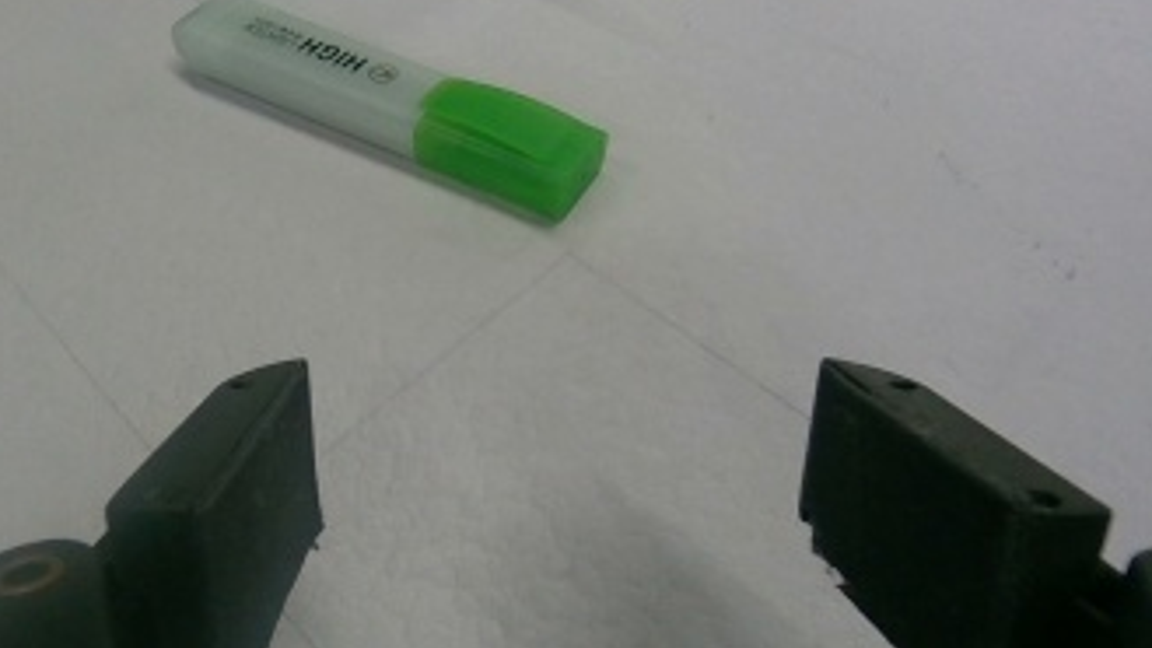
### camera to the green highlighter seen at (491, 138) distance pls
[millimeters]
172

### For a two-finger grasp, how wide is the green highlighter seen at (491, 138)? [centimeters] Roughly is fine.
2

